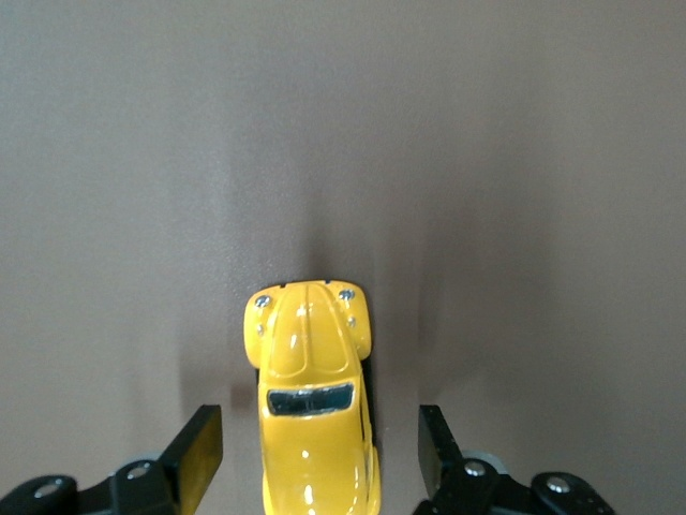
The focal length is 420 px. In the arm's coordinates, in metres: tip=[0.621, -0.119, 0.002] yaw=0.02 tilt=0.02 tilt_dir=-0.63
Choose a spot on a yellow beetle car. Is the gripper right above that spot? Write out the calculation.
Yellow beetle car: pixel (312, 413)
Going straight down, the gripper lands at: (320, 419)
Offset right in the image ≈ -0.001 m
Offset up in the image ≈ 0.015 m
Image right, in the arm's axes = (cos(yaw), sin(yaw)) = (cos(0.02), sin(0.02)) = (1.000, 0.020)
Image up, in the arm's axes = (-sin(yaw), cos(yaw)) = (-0.020, 1.000)
Move = offset right × image right + offset up × image up = -0.001 × (1.000, 0.020) + 0.015 × (-0.020, 1.000) = (-0.001, 0.015) m
New position = tip + move = (0.621, -0.119) + (-0.001, 0.015) = (0.620, -0.104) m
Distance to move = √((-0.001)² + 0.015²) = 0.015 m
Lined up (within 0.02 m)? 0.015 < 0.02, so yes
